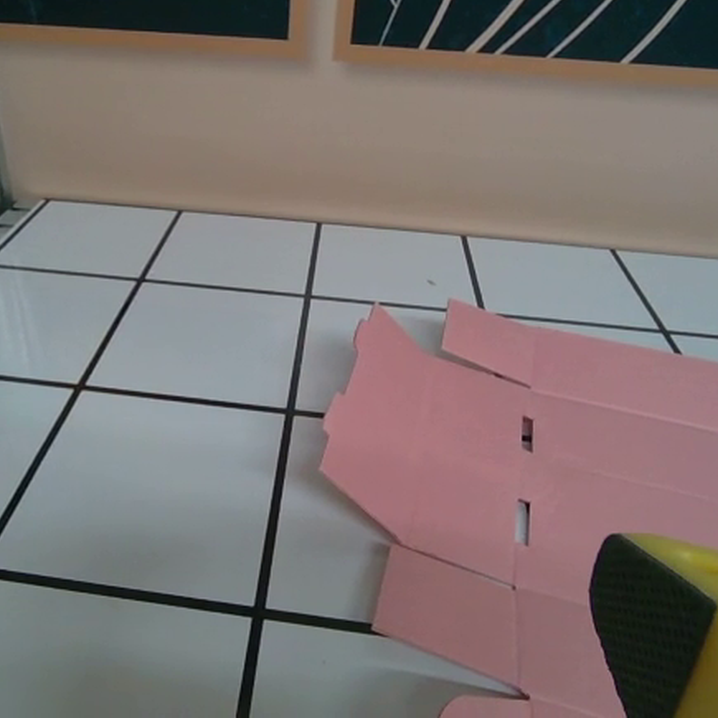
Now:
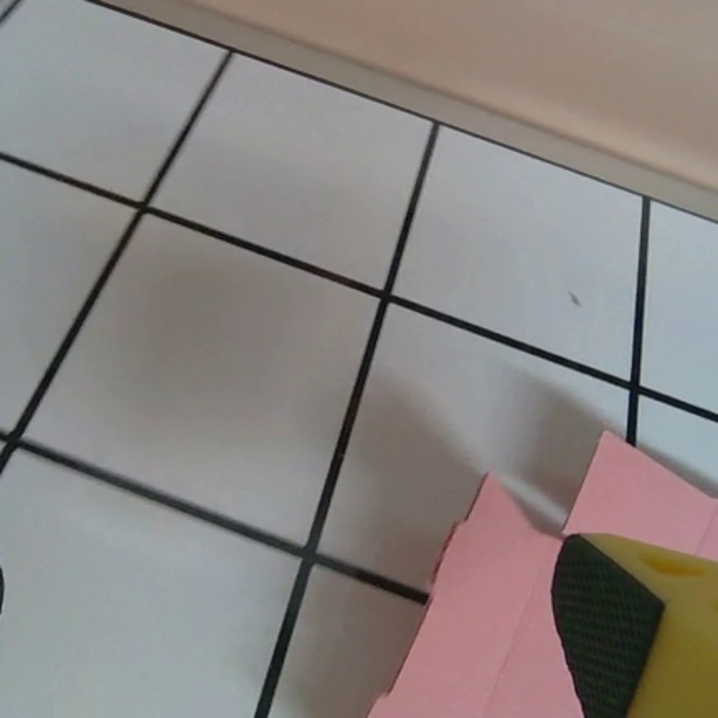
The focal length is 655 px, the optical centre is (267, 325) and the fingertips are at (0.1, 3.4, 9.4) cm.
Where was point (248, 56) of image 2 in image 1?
[191, 212]
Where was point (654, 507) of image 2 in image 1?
[499, 337]
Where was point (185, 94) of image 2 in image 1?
[155, 232]
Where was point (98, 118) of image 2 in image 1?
[102, 248]
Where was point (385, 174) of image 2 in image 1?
[292, 247]
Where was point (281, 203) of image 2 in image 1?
[229, 267]
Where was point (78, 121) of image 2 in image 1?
[90, 251]
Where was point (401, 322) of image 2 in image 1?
[321, 305]
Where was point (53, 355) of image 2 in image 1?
[98, 346]
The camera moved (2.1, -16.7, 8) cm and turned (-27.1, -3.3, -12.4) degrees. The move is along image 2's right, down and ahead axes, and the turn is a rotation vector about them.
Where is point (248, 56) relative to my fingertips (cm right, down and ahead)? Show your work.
In image 1: (191, 212)
Lens distortion: small
Corrected for the turn = (191, 212) rotated by (27.1, 3.3, 12.4) degrees = (287, -177)
Parallax in y = -177 - 56 = -233 px
Pixels from centre = -177 - 325 = -502 px
Depth = (focal length * move down - pixels from centre * move ahead) / parallax = (655 * (-16.7) - (-502) * 8) / (-233) = (-10938.5 - (-4016)) / (-233) = -6922.5 / (-233) = 29.7 cm
Right of the camera = (x - centre x) * depth / focal length = (248 - 267) * 29.7 / 655 = -0.9 cm
Down from the camera = (y - centre y) * depth / focal length = (56 - 325) * 29.7 / 655 = -12.2 cm
Offset = (right, down, depth) - fingertips = (-0.9, -12.2, 29.7) - (0.1, 3.4, 9.4) = (-1.0, -15.6, 20.3) cm
Is that point where the fingertips would close? no
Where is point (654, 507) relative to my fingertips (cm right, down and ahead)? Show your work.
In image 1: (499, 337)
Lens distortion: small
Corrected for the turn = (499, 337) rotated by (27.1, 3.3, 12.4) degrees = (594, 68)
Parallax in y = 68 - 507 = -439 px
Pixels from centre = 68 - 325 = -257 px
Depth = (focal length * move down - pixels from centre * move ahead) / parallax = (655 * (-16.7) - (-257) * 8) / (-439) = (-10938.5 - (-2056)) / (-439) = -8882.5 / (-439) = 20.2 cm
Right of the camera ~ 12.1 cm
Down from the camera ~ 5.7 cm
Offset = (right, down, depth) - fingertips = (12.1, 5.7, 20.2) - (0.1, 3.4, 9.4) = (12.0, 2.3, 10.8) cm
Is that point where the fingertips would close? no
